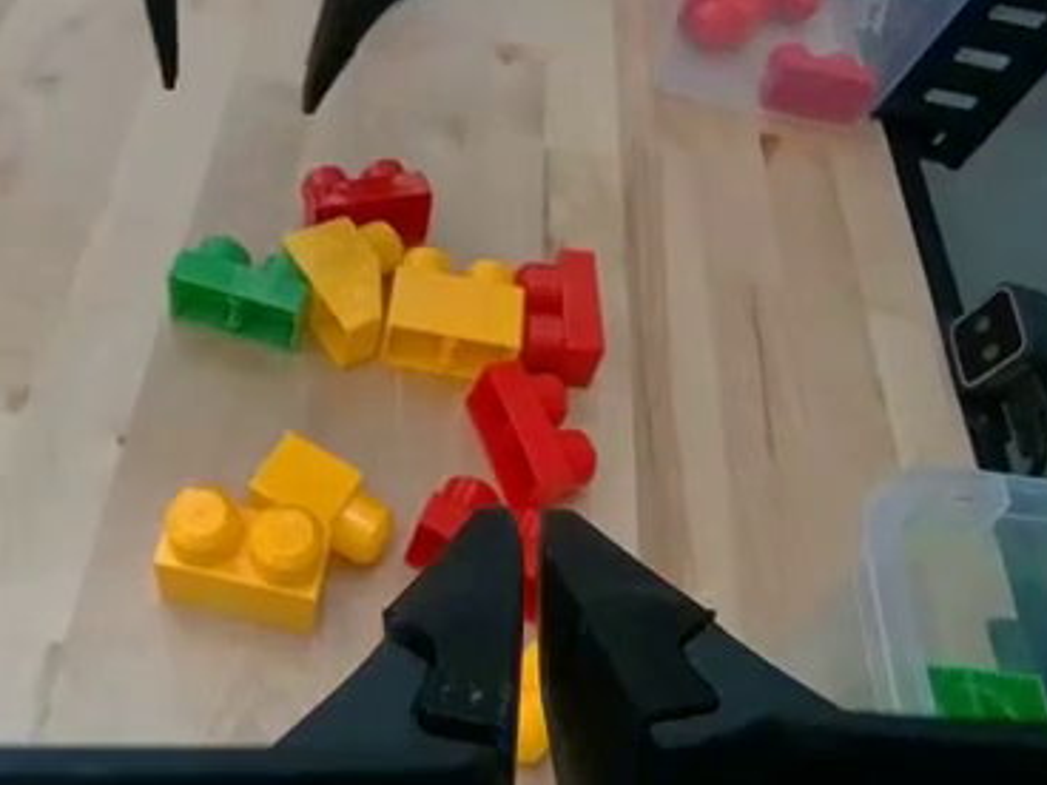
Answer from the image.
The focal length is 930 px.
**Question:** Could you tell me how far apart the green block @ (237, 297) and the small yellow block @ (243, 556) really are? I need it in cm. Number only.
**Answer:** 13.3

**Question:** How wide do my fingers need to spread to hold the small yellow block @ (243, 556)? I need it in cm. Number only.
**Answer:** 6.2

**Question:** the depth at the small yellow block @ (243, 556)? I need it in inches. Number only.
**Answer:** 13.8

